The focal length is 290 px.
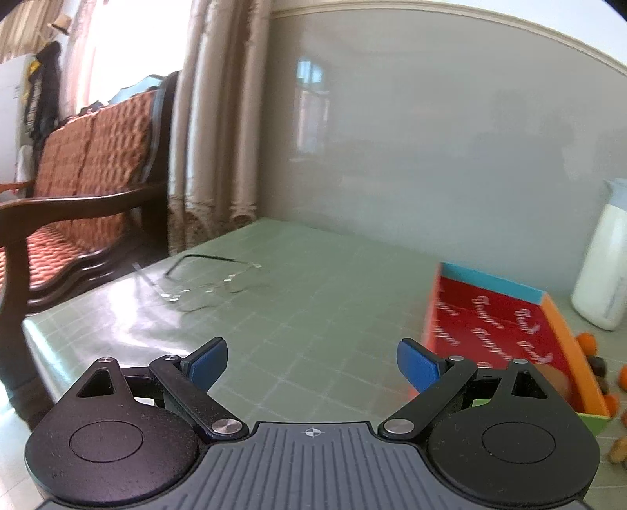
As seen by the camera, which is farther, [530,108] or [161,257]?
[161,257]

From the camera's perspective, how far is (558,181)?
0.40m

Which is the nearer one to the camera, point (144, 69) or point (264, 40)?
point (264, 40)

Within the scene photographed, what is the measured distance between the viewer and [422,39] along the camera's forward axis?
0.42 m

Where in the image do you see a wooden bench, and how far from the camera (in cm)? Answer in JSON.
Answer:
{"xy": [78, 188], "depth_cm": 80.6}

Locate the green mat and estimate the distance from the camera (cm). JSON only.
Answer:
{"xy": [313, 297], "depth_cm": 35.5}

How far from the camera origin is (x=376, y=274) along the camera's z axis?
1.449 feet

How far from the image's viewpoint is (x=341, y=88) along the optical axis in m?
0.54

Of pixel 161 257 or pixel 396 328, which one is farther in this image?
pixel 161 257

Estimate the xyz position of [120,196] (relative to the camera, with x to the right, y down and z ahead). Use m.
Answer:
(-0.437, -0.167, 0.544)

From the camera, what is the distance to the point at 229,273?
1.272 ft

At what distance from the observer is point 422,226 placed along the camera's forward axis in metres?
0.56

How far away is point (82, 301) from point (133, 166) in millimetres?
524

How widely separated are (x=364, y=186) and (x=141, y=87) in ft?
2.54

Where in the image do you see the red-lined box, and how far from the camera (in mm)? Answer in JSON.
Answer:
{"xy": [498, 334], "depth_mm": 310}

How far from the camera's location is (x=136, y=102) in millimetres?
637

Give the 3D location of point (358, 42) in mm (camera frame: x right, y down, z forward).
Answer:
(95, -485, 482)

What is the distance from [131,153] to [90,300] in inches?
22.01

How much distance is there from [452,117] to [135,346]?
0.61 meters

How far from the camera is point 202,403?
0.07 m
